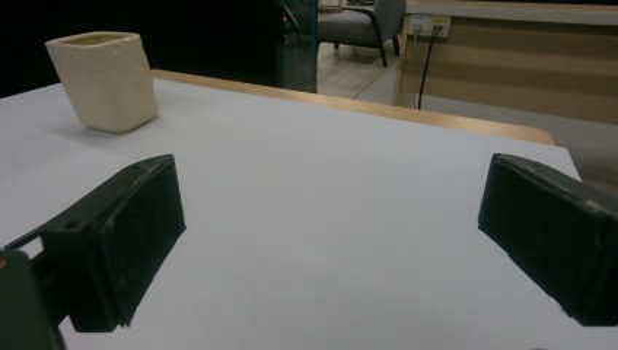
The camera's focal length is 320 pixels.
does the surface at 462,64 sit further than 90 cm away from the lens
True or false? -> true
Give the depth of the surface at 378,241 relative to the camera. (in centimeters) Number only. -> 24.8
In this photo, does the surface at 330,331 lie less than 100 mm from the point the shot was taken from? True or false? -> false
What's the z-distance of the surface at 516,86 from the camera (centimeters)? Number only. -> 136.9
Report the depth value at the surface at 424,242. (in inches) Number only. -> 9.6
